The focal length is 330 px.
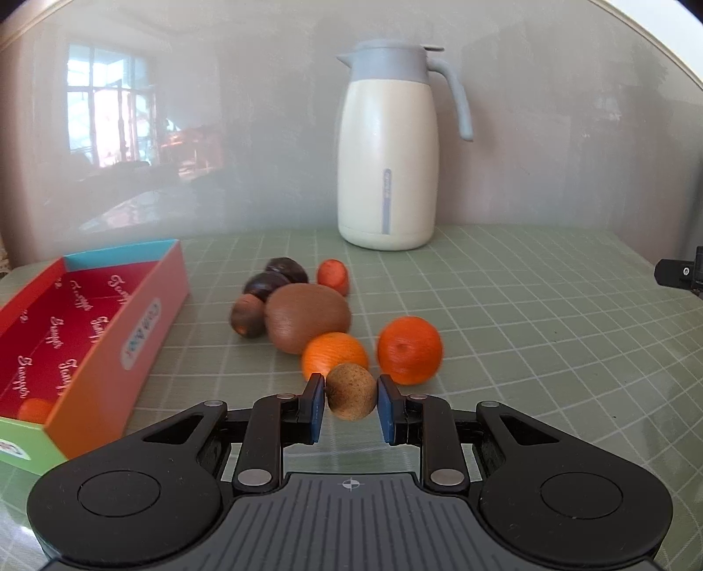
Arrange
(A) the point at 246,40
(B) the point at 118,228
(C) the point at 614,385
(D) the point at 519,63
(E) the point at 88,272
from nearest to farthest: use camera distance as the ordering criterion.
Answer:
(C) the point at 614,385, (E) the point at 88,272, (A) the point at 246,40, (D) the point at 519,63, (B) the point at 118,228

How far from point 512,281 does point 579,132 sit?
1.328 ft

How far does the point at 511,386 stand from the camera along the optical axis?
19.6cm

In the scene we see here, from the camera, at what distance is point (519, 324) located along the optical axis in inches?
10.18

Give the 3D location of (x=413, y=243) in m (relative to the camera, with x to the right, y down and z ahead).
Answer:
(0.075, -0.073, 0.390)

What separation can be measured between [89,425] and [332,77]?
484mm

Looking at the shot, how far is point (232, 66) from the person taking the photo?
0.36m

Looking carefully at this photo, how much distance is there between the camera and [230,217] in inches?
18.89

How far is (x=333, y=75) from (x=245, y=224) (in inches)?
10.50

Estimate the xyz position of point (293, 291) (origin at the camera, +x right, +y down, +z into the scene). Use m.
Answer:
(-0.039, -0.008, 0.217)

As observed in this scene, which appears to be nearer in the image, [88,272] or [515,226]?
[88,272]

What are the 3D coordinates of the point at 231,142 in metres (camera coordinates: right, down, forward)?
(-0.178, -0.239, 0.422)

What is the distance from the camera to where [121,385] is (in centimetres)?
15.9

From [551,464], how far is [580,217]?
0.66 meters

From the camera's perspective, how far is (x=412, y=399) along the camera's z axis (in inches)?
3.98

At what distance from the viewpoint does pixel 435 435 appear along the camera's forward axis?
78 millimetres

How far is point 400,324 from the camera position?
197 mm

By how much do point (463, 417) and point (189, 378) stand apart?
0.18 m

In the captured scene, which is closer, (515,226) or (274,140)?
(274,140)

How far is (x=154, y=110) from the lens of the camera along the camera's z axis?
0.38 metres

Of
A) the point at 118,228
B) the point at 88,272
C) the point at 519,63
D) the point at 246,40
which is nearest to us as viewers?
the point at 88,272

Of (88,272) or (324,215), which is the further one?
(324,215)

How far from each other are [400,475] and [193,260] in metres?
0.38
